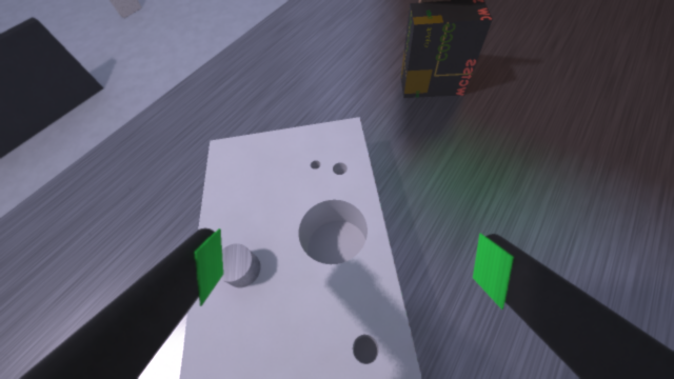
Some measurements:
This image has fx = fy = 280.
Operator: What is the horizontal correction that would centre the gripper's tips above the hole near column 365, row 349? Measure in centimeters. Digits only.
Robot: 3
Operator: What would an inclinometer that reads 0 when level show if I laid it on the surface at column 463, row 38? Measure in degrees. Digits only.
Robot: 90
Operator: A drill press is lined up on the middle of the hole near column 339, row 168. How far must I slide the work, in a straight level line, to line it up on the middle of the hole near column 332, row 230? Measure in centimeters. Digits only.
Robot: 5
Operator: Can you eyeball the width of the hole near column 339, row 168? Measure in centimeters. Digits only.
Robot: 1
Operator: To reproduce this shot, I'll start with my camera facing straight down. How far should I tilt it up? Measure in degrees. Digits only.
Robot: 31
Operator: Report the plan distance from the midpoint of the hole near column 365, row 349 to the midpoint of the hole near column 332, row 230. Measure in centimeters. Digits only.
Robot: 7
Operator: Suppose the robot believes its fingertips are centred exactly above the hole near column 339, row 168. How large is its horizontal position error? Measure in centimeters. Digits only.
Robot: 8
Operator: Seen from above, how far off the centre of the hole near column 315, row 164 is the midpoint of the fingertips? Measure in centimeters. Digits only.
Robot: 9
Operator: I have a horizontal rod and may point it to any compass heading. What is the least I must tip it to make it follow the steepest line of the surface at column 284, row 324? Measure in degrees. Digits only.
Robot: 0
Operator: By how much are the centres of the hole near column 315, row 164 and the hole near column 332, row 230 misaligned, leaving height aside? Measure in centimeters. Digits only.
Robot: 5
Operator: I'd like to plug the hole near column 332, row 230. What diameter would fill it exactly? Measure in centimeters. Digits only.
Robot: 4
